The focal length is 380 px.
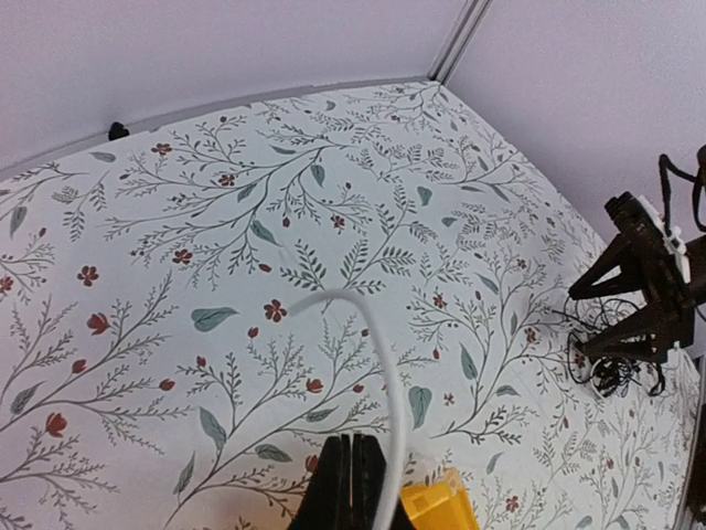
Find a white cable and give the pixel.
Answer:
(395, 414)

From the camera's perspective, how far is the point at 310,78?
0.473m

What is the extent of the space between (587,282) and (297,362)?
274 millimetres

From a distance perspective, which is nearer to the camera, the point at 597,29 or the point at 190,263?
the point at 190,263

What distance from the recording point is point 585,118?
1.645 feet

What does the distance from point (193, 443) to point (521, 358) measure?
0.918 feet

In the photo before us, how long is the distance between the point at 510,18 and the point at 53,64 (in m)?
0.653

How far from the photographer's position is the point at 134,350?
0.212m

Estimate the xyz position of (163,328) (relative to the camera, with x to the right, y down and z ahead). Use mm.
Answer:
(-124, 46, 228)

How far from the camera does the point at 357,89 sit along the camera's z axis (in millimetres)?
491

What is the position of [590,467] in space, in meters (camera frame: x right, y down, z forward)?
(0.227, 0.195, 0.267)

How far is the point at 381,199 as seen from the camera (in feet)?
1.217

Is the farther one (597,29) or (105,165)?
(597,29)

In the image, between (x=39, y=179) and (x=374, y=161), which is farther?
(x=374, y=161)

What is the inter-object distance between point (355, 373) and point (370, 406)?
2.6 cm

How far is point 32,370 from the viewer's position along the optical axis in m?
0.176

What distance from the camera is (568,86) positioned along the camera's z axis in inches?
19.63

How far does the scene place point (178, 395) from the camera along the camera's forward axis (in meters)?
0.208
